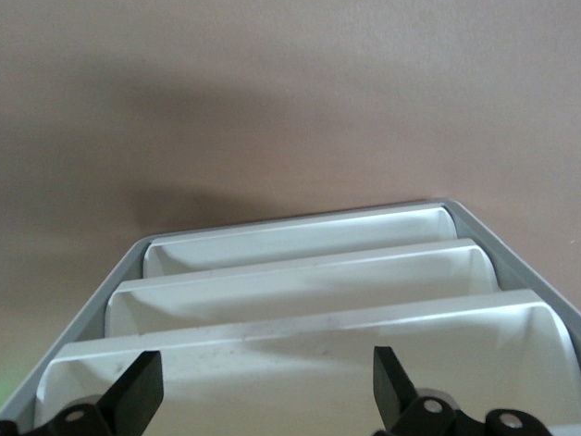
Point to any drawer, then give the depth in inches. (Use skip if it's out of view.) Answer: column 299, row 342, 6.9 inches
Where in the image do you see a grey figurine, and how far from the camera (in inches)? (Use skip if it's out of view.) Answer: skip
Checking: how far is pixel column 393, row 56 from my camera right now (inches)? Answer: About 10.3 inches.
